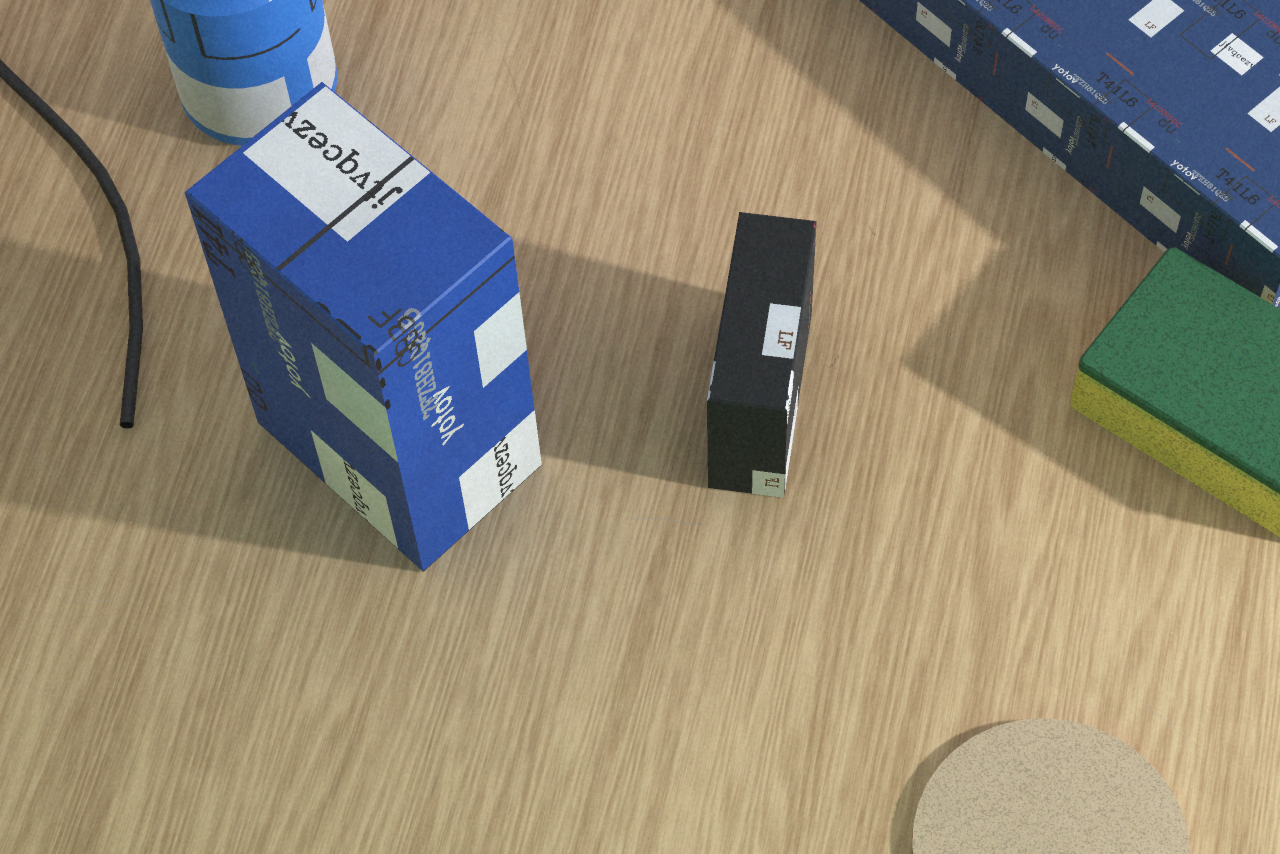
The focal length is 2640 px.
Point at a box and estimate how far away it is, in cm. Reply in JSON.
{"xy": [760, 354], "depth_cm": 94.6}
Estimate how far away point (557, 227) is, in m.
1.056
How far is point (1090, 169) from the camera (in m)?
1.045
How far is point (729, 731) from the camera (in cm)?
94.8
